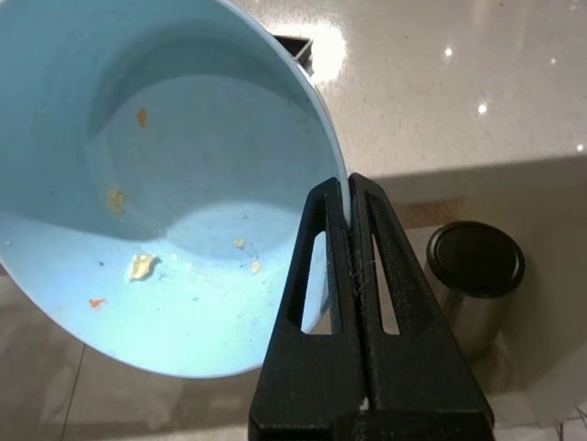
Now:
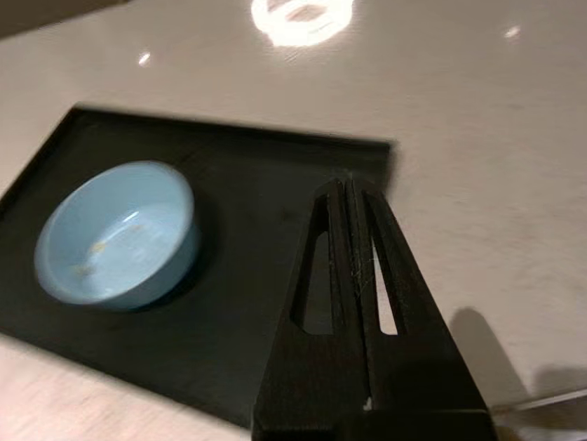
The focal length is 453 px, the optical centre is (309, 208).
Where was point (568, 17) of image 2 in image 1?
out of view
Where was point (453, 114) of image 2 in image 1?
[370, 35]
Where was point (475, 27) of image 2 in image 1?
out of view
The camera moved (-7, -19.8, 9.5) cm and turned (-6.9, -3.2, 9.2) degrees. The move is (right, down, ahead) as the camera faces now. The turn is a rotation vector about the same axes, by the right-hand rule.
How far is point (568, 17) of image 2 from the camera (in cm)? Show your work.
In image 1: out of view, so can't triangulate
Depth ≈ 46.6 cm
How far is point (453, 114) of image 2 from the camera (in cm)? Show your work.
In image 1: (370, 35)
Lens distortion: small
With the camera's turn undone = (370, 35) rotated by (6.9, 3.2, -9.2) degrees = (365, -43)
Disparity in y = -43 - 114 = -157 px
Pixels from centre = -43 - 208 = -251 px
Depth = (focal length * move down - pixels from centre * move ahead) / disparity = (453 * (-19.8) - (-251) * 9.5) / (-157) = (-8969.4 - (-2384.5)) / (-157) = -6584.9 / (-157) = 41.9 cm
